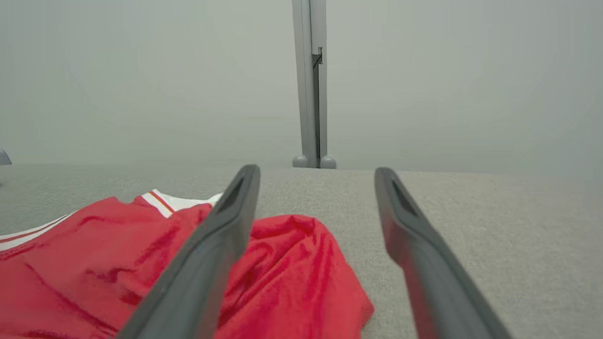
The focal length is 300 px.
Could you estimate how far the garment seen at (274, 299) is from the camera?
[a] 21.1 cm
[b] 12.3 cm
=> a
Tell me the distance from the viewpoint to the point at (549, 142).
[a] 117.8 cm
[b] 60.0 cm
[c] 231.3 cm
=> b
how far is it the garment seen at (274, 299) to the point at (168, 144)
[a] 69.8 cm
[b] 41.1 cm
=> a
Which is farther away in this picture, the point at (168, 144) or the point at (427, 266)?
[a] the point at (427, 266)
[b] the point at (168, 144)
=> b
